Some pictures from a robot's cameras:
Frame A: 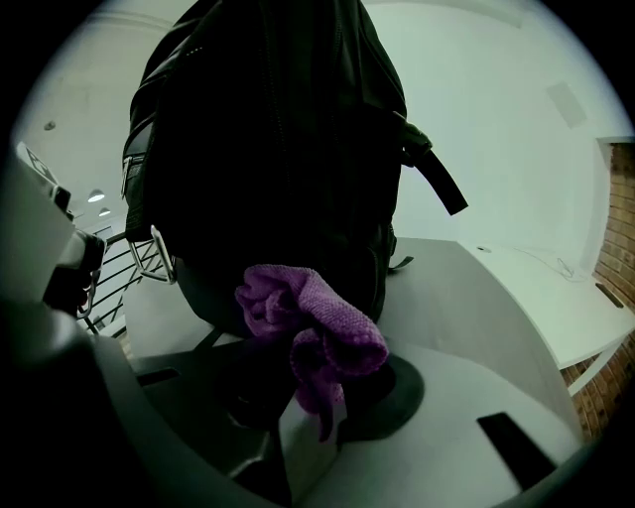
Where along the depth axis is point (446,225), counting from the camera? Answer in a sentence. It's roughly 0.524 meters from the lens.
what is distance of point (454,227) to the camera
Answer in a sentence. Point (454,227) sits about 0.509 meters away.
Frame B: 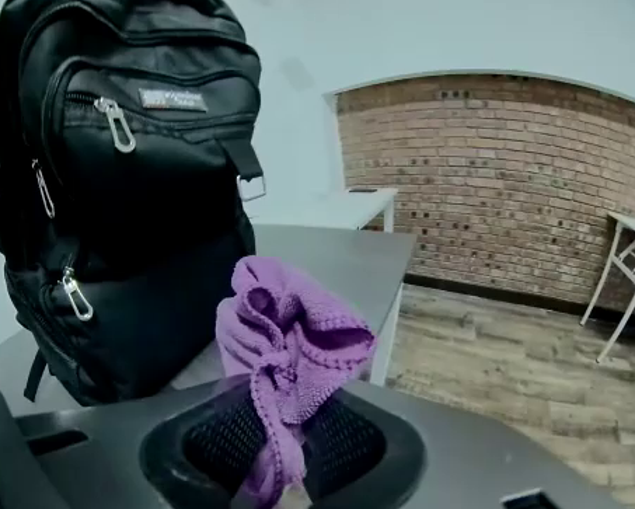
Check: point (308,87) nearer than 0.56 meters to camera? no
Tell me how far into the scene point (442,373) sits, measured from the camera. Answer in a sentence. Point (442,373) sits about 0.924 meters away.
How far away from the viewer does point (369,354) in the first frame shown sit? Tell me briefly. Depth: 0.071 meters.
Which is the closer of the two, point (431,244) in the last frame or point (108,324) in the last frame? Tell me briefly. Point (108,324) in the last frame, I think.
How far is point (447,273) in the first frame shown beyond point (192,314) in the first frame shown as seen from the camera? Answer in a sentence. It's 0.067 meters deeper.
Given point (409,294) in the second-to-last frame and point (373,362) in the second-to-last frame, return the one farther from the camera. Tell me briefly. Point (409,294) in the second-to-last frame, by depth.
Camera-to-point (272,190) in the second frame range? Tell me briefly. About 1.142 meters.
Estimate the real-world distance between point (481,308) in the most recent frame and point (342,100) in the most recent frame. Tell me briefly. Looks like 1.746 meters.
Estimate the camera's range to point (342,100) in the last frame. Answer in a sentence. It's about 1.349 meters away.
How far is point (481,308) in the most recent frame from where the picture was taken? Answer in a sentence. That's 1.305 meters.
